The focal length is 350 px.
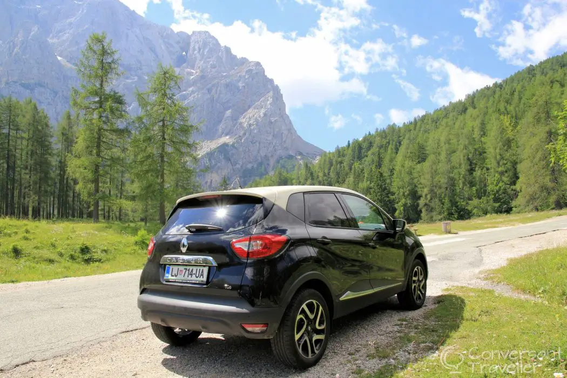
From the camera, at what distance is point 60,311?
5.62 metres

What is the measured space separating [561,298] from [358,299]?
3745mm

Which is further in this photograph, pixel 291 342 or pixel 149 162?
pixel 149 162

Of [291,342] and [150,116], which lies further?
[150,116]

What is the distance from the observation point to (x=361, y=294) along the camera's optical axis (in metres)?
4.10

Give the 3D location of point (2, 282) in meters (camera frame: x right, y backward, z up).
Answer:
(-6.62, -8.32, -2.21)

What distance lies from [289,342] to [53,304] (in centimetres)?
502

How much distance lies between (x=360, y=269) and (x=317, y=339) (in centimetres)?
103

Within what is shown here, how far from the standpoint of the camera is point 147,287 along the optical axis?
3623 mm

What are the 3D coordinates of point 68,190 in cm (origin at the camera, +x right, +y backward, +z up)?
(-3154, -5169, -28)

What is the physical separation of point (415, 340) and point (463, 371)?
1.02 meters

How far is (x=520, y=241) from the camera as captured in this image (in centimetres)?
1474

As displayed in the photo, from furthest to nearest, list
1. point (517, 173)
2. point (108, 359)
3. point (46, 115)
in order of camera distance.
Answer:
1. point (517, 173)
2. point (46, 115)
3. point (108, 359)

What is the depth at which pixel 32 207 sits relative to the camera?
47.2 m

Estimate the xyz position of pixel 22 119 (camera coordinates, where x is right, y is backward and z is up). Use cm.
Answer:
(-3099, -4194, 832)

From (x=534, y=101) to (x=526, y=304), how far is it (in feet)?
225

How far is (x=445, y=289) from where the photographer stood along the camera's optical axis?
662 cm

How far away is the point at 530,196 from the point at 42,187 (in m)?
66.6

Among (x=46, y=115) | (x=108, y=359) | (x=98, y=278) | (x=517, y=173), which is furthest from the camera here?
(x=517, y=173)

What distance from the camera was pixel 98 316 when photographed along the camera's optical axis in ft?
17.3

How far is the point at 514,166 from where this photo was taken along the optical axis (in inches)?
2849

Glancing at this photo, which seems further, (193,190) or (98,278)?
(193,190)

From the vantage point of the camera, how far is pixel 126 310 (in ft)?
18.4
